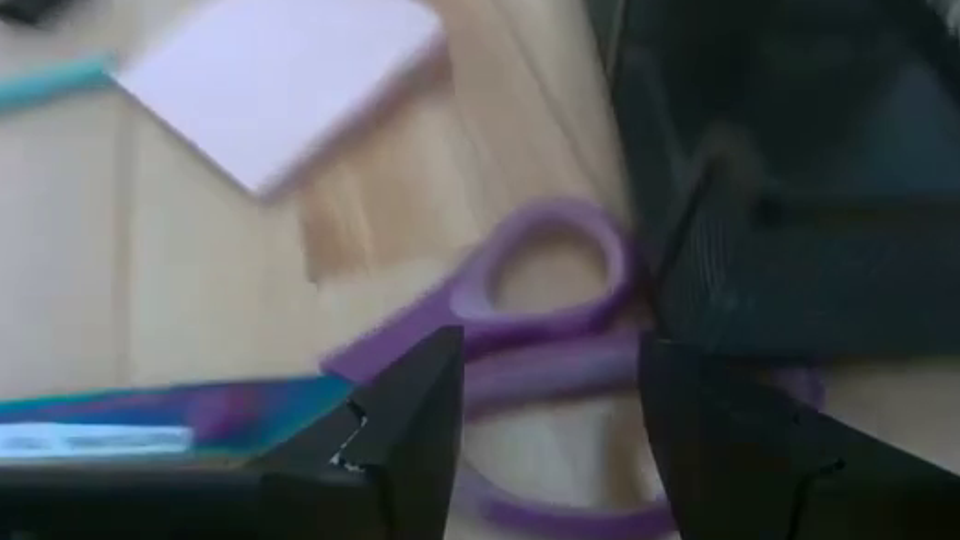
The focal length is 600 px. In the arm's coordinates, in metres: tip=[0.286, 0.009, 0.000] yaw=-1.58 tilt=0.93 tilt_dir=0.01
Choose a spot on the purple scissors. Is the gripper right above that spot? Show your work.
Purple scissors: at (550, 345)
Spot straight below the gripper: (548, 383)
Offset right in the picture ≈ 0.001 m
Offset up in the picture ≈ 0.008 m
Picture right, in the arm's axes = (cos(yaw), sin(yaw)) = (cos(-1.58), sin(-1.58)) = (-0.009, -1.000)
Picture up, in the arm's axes = (-sin(yaw), cos(yaw)) = (1.000, -0.009)
Move = offset right * picture right + offset up * picture up = 0.001 * (-0.009, -1.000) + 0.008 * (1.000, -0.009) = (0.008, -0.001) m
Goal = tip + move = (0.286, 0.009) + (0.008, -0.001) = (0.294, 0.008) m
Distance to move = sqrt(0.008^2 + (-0.001)^2) = 0.008 m
Lined up (within 0.02 m)? 0.008 < 0.02, so yes
